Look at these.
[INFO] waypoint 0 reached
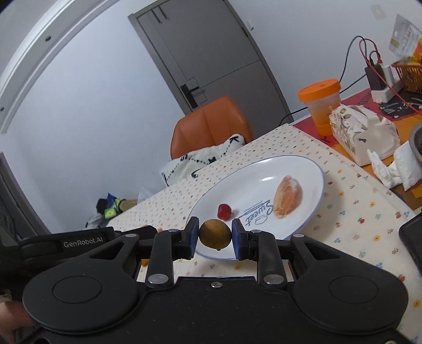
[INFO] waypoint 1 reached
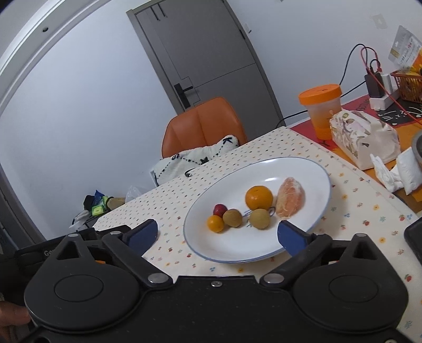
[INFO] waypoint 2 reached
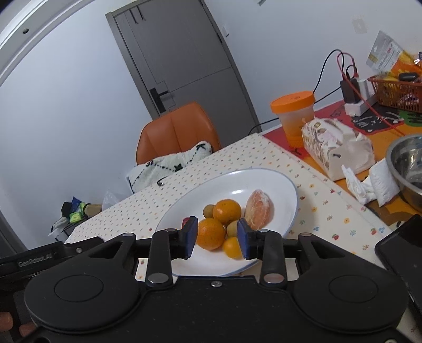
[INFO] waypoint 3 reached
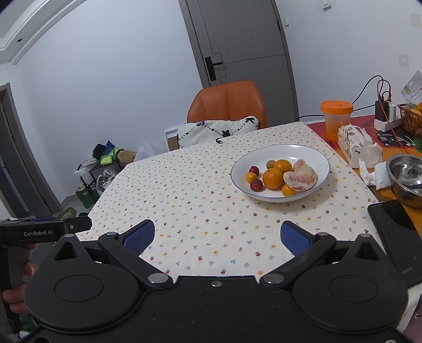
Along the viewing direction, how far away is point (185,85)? Roughly 1.70 m.
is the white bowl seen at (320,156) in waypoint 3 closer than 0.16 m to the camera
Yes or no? no
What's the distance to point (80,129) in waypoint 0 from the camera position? I'd say 1.65 m.
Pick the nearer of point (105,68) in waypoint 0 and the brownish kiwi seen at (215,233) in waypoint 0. The brownish kiwi seen at (215,233) in waypoint 0 is in front.
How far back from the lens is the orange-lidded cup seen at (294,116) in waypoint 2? I'd say 0.36 m.
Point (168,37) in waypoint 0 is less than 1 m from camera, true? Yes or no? no
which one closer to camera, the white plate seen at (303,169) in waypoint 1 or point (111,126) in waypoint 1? The closer one is the white plate seen at (303,169) in waypoint 1.
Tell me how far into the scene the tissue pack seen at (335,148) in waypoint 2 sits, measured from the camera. That's 0.24 m.
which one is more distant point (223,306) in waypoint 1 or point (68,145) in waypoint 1 Point (68,145) in waypoint 1 is the more distant one.
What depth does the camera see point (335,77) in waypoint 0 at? The depth is 0.79 m.
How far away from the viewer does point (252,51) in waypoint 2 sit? 1.19 m.
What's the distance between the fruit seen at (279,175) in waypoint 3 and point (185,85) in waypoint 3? Roughly 1.63 m in a straight line.
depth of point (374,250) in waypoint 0 0.13 m, roughly.
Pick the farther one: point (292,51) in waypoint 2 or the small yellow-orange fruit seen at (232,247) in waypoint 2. It would be point (292,51) in waypoint 2.
